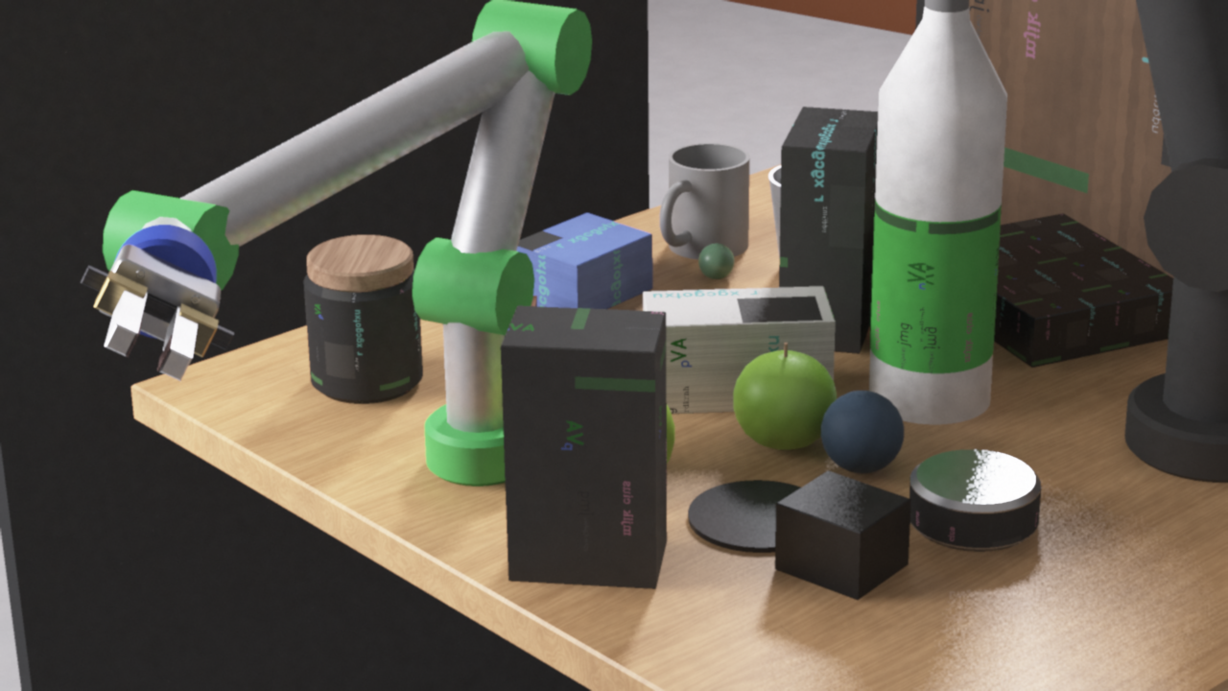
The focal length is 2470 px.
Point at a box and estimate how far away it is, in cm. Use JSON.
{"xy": [842, 535], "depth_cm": 152.8}
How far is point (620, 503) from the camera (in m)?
1.532
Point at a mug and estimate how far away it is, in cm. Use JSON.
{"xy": [706, 199], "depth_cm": 202.6}
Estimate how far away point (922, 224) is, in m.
1.703
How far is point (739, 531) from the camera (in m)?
1.614
